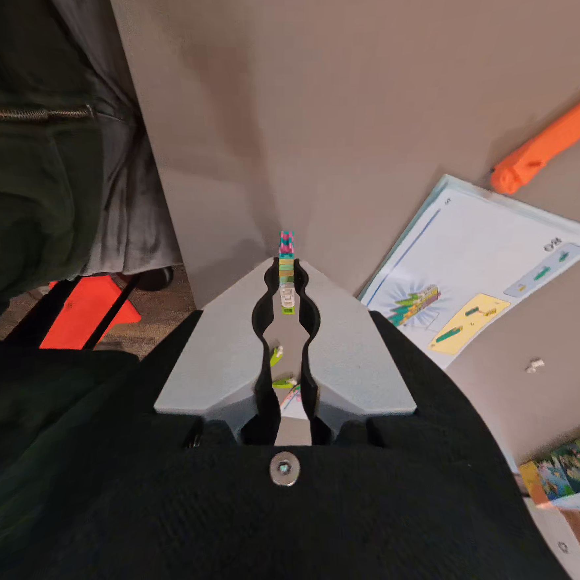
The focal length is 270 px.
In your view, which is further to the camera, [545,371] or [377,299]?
[545,371]

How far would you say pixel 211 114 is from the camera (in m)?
0.15

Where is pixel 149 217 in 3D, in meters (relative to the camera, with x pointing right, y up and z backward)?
(-0.159, 0.083, -0.296)

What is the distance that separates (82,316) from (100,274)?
24.3 cm

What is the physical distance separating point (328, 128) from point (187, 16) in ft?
0.27

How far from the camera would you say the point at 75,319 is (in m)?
1.20

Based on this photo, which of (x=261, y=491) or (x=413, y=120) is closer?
(x=261, y=491)

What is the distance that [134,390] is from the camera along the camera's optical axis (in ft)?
0.23

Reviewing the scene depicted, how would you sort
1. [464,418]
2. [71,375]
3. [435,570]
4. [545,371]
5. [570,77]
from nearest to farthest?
[435,570], [464,418], [570,77], [71,375], [545,371]

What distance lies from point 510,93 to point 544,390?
0.36 meters

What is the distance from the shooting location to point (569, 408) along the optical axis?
358 millimetres

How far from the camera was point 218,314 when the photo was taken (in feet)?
0.31

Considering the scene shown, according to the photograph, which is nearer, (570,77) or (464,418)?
(464,418)

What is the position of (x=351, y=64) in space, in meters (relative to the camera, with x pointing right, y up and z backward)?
(0.030, 0.112, -0.129)

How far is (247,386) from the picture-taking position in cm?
7.0

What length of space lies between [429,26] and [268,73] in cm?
7.6

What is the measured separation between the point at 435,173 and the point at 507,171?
0.04 m

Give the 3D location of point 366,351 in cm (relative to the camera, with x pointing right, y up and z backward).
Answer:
(2.3, -1.8, -8.0)

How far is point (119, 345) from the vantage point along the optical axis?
60.27 inches

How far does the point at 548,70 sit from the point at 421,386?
0.17m

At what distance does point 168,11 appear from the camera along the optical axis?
11.8 centimetres

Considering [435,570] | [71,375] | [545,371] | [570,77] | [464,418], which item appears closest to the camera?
[435,570]

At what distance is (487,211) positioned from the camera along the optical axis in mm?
174
